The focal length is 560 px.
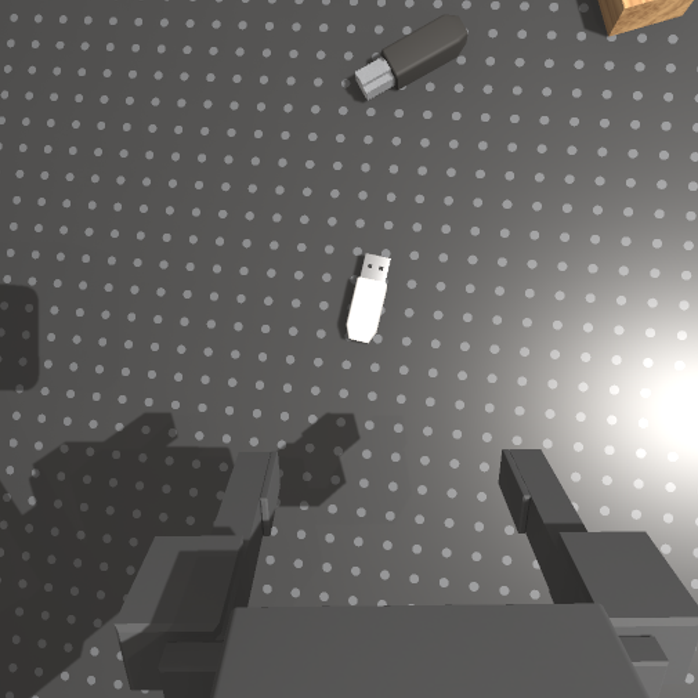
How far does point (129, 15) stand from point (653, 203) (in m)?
0.273

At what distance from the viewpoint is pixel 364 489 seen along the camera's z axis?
26.0cm

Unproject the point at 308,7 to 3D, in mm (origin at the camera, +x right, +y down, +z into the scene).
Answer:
(-20, -168, 277)

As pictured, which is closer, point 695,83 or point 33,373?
point 695,83

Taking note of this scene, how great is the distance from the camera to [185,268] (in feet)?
0.906

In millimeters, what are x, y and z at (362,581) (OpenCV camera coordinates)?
(6, 108, 257)

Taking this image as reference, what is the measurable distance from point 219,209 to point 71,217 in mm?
77

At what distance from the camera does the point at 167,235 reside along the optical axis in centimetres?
27.8

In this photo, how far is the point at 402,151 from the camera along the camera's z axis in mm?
267

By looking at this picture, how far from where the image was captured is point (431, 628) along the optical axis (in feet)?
0.280

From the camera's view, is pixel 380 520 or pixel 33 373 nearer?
pixel 380 520

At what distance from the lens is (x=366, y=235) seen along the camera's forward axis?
267 mm

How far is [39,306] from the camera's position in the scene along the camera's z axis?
0.284m

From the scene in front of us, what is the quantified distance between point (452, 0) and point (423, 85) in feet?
0.141

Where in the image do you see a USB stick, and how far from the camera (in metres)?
(368,299), 0.256 metres

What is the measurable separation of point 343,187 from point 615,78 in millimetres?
135

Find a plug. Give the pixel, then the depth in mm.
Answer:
(413, 55), 255 mm

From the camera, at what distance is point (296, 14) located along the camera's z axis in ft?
0.911
